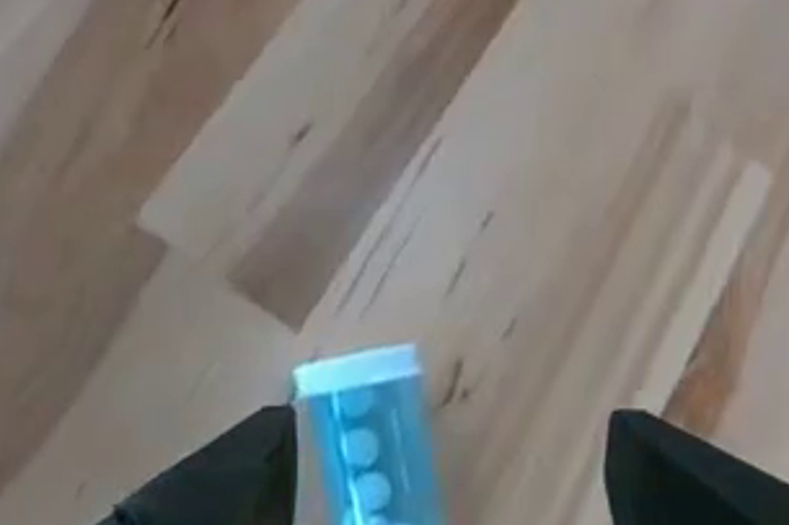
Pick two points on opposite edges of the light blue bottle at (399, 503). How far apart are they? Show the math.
Physical size ≈ 2.3 cm
Edges: (332, 517), (439, 496)
Size in pixels = √((439 - 332)² + (517 - 496)²) = 109 px
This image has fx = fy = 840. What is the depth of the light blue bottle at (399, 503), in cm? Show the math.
Depth = focal length × physical size / size in pixels = 840 × 2.3 / 109 = 17.7 cm
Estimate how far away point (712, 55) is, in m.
0.24
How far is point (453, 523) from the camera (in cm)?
19.4
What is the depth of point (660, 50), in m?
0.23
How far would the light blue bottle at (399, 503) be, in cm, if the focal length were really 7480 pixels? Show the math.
Depth = focal length × physical size / size in pixels = 7480 × 2.3 / 109 = 157.8 cm
